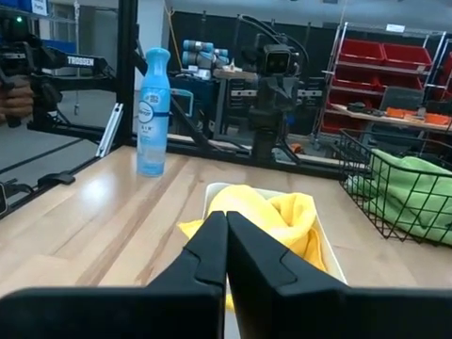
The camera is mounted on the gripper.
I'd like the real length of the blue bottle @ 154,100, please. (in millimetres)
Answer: approximately 238 millimeters
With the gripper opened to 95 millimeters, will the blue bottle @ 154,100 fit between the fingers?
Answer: yep
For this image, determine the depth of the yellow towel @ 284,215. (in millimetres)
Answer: approximately 368 millimeters
